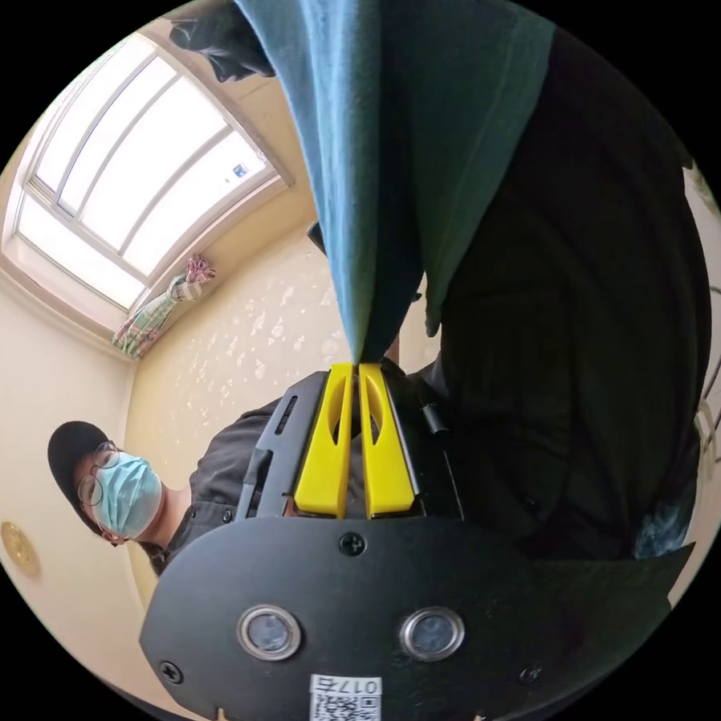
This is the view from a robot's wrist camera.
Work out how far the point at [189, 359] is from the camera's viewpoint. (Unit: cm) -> Approximately 119.9 cm.
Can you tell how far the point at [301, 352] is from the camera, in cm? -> Approximately 88.3 cm.
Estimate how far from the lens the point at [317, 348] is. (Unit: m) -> Approximately 0.865 m.
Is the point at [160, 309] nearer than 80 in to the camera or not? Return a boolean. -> True
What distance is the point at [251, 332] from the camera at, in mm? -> Approximately 1043 mm.
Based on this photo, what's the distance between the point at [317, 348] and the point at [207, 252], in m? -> Approximately 1.094 m.
